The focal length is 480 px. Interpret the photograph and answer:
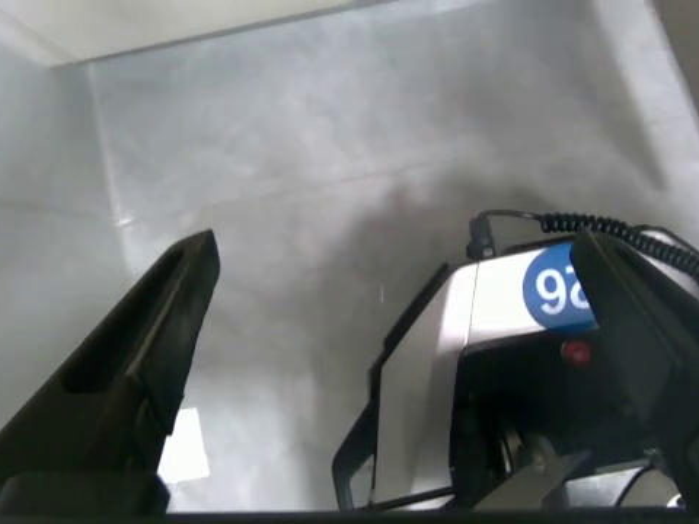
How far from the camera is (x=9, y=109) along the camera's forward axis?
0.628 m

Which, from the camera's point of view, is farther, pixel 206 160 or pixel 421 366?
pixel 206 160

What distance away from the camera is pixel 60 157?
0.709 meters

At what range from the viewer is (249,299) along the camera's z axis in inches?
31.03

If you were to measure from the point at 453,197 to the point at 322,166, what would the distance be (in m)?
0.217

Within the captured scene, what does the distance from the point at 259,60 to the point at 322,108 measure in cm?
12.9

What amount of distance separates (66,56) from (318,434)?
69.1 centimetres

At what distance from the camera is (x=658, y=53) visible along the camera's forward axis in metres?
0.746

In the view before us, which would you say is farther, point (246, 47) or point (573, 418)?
point (246, 47)

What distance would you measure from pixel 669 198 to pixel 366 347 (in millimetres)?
549

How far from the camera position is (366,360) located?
77.3 cm

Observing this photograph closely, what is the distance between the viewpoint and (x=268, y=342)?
0.787 m

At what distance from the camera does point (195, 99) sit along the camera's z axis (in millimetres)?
790

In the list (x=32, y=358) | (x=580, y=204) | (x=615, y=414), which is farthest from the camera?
(x=580, y=204)

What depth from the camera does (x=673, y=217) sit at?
75.6 cm

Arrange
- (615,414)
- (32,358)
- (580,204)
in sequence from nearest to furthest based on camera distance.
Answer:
(615,414)
(32,358)
(580,204)

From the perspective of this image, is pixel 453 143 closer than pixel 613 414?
No

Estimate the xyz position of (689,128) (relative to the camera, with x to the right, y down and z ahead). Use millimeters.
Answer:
(549, -215, 748)

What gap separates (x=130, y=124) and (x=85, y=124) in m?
0.066

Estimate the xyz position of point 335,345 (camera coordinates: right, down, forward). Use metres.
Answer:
(-0.022, 0.137, 0.780)

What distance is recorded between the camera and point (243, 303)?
2.589 ft

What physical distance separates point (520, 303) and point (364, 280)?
307 millimetres

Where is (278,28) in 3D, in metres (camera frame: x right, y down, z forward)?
(-0.114, -0.380, 0.780)
